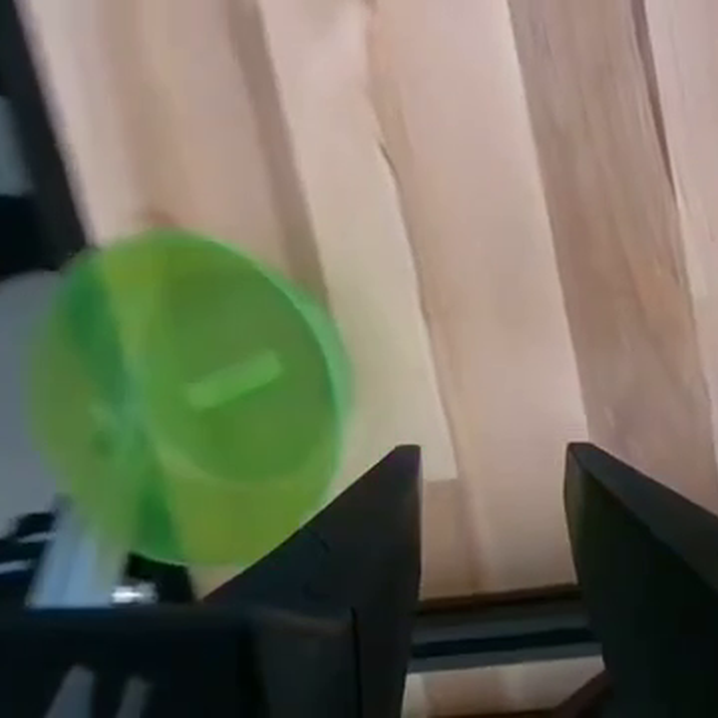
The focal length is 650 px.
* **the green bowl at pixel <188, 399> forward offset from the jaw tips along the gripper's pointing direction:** 0.16 m.
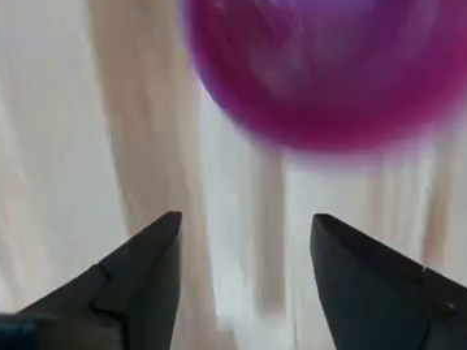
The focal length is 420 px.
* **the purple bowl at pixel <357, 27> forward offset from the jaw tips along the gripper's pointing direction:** 0.12 m.
